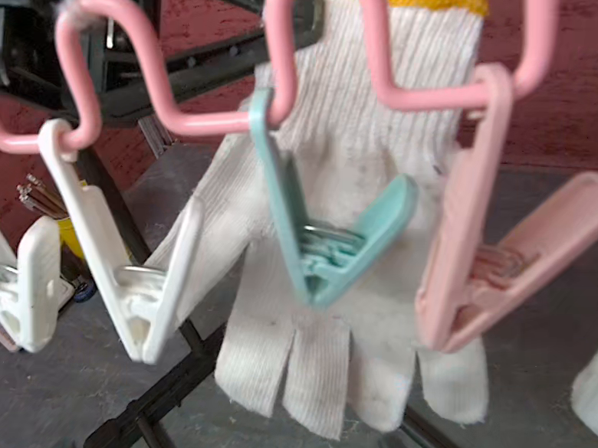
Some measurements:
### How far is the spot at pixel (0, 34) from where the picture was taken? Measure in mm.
The spot at pixel (0, 34) sits about 123 mm away.

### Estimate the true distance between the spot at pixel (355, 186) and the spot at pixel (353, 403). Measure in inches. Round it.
I get 4 in.

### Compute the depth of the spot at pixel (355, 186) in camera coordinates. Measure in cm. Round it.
Looks like 19 cm.

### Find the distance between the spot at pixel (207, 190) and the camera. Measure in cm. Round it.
Roughly 19 cm.

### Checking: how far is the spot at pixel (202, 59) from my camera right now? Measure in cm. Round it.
Estimated at 17 cm.

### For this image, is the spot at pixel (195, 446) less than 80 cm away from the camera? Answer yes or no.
Yes.

